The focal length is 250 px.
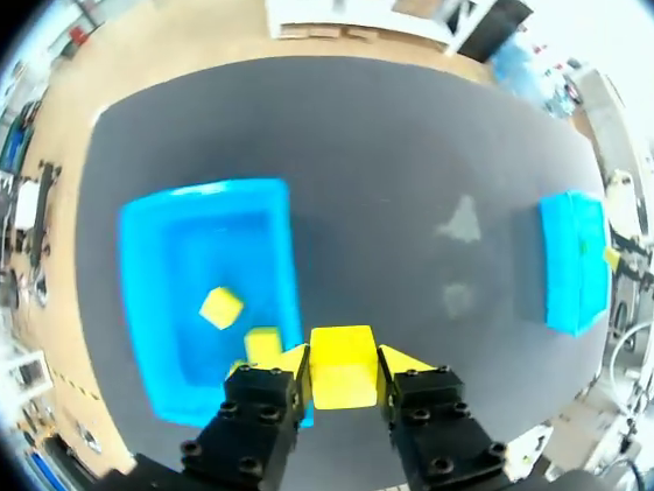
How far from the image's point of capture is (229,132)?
0.263 meters

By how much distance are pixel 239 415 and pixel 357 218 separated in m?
0.231

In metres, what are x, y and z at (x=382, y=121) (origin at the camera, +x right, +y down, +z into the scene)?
(0.068, -0.157, 0.277)

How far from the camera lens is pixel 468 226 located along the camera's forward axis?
277mm

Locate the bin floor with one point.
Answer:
(196,271)

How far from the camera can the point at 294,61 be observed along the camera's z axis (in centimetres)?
27.4

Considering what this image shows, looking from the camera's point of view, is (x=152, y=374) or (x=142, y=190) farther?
(x=142, y=190)

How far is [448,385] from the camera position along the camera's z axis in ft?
0.219

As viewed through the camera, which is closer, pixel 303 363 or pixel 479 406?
pixel 303 363

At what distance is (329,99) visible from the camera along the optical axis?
274 millimetres

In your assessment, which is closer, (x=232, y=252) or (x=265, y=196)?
(x=265, y=196)

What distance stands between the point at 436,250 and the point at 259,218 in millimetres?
207

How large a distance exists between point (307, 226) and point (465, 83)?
0.356 meters

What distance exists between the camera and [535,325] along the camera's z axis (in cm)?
27.9

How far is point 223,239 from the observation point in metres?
0.254

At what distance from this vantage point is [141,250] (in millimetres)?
206

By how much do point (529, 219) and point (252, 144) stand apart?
1.361ft

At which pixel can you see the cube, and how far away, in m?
(344, 381), 0.101 m

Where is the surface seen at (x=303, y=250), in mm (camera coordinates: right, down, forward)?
(-25, 5, 261)
